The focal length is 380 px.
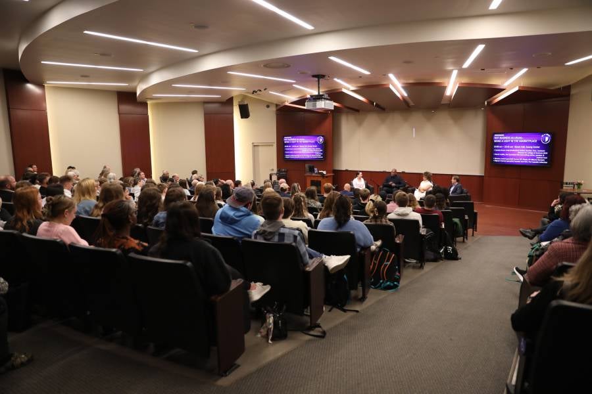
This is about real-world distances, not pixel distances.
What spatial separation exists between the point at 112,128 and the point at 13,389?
35.3ft

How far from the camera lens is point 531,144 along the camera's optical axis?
1024cm

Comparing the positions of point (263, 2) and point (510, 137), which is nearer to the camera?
point (263, 2)

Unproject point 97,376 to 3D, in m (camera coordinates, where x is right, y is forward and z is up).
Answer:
(-1.30, 2.49, -1.18)

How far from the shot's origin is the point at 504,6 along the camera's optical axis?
489cm

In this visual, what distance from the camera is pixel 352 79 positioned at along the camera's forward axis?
9227mm

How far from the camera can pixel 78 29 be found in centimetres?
538

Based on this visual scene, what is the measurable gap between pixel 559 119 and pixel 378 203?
8196 millimetres

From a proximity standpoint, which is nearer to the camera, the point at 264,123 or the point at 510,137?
the point at 510,137

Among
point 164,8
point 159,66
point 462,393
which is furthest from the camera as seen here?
point 159,66

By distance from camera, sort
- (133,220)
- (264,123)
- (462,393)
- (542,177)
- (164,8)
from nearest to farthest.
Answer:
(462,393)
(133,220)
(164,8)
(542,177)
(264,123)

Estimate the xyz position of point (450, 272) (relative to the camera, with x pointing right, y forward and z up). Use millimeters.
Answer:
(1990, 4906, -972)

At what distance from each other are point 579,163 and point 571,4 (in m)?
5.82

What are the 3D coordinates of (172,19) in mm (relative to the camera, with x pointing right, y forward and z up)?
(-1679, 5148, 2409)

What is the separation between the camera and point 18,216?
10.9 feet

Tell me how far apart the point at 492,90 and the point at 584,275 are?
30.1ft

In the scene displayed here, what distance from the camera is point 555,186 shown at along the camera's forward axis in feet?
32.6

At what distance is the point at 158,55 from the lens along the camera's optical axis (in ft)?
24.0

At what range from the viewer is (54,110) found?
34.9 feet

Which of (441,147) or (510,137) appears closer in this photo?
(510,137)

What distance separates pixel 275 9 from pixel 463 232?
4.69 m

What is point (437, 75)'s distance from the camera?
8.99 m

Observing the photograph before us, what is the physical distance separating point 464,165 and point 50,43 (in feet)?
37.2
